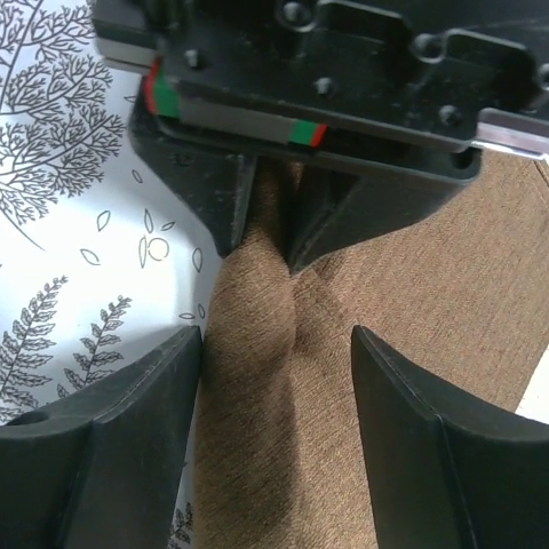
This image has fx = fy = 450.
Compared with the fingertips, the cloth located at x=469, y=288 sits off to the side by ten centimetres right.
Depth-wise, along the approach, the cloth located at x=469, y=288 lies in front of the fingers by six centimetres.
